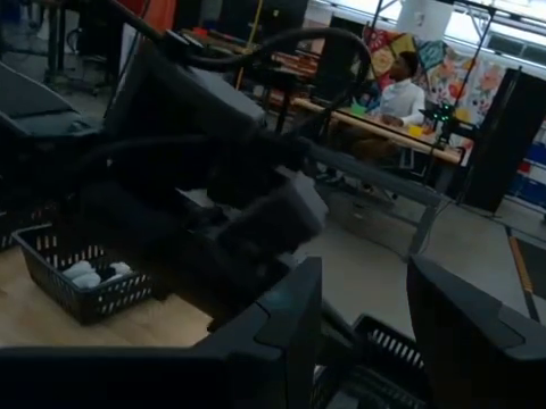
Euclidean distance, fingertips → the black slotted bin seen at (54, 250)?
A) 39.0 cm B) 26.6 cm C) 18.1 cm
A
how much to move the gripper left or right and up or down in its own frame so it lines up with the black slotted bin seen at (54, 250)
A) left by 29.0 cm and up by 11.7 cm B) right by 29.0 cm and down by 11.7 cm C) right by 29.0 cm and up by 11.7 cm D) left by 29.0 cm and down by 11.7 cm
D
